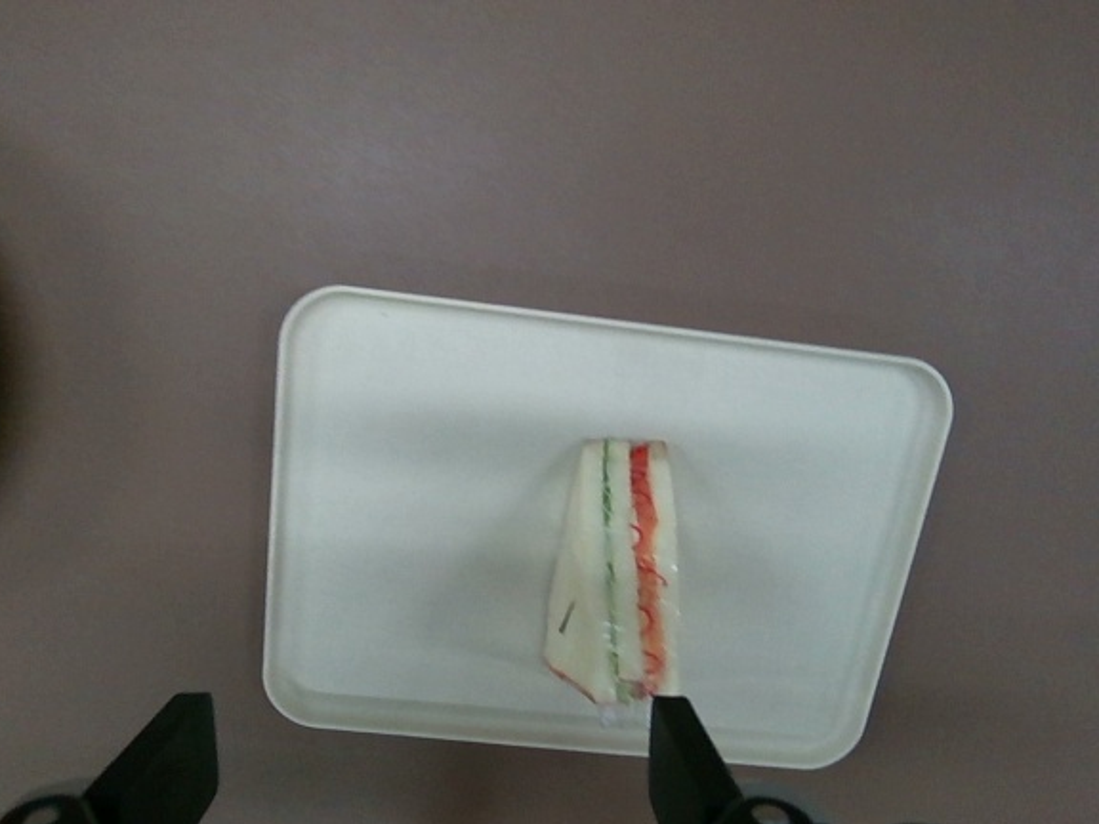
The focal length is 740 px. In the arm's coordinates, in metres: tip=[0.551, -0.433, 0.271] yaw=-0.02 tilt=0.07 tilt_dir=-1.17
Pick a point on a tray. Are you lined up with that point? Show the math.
Tray: pixel (432, 477)
Where the gripper would land: (456, 455)
Gap right in the picture ~ -0.015 m
Gap up in the picture ~ -0.013 m
Picture right, in the arm's axes = (cos(yaw), sin(yaw)) = (cos(-0.02), sin(-0.02)) = (1.000, -0.020)
Picture up, in the arm's axes = (-sin(yaw), cos(yaw)) = (0.020, 1.000)
Move = gap right * picture right + gap up * picture up = -0.015 * (1.000, -0.020) + (-0.013) * (0.020, 1.000) = (-0.015, -0.013) m
Goal = tip + move = (0.551, -0.433) + (-0.015, -0.013) = (0.536, -0.446) m
Length of the move = sqrt((-0.015)**2 + (-0.013)**2) = 0.01985 m
Lined up (within 0.02 m)? 0.01985 < 0.02, so yes
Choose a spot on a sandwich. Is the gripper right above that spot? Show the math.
Sandwich: pixel (619, 573)
Where the gripper would land: (456, 455)
Gap right in the picture ~ 0.082 m
Gap up in the picture ~ -0.049 m
Picture right, in the arm's axes = (cos(yaw), sin(yaw)) = (cos(-0.02), sin(-0.02)) = (1.000, -0.020)
Picture up, in the arm's axes = (-sin(yaw), cos(yaw)) = (0.020, 1.000)
Move = gap right * picture right + gap up * picture up = 0.082 * (1.000, -0.020) + (-0.049) * (0.020, 1.000) = (0.081, -0.051) m
Goal = tip + move = (0.551, -0.433) + (0.081, -0.051) = (0.632, -0.484) m
Length of the move = sqrt(0.081**2 + (-0.051)**2) = 0.096 m
Lined up (within 0.02 m)? 0.096 >= 0.02, so no
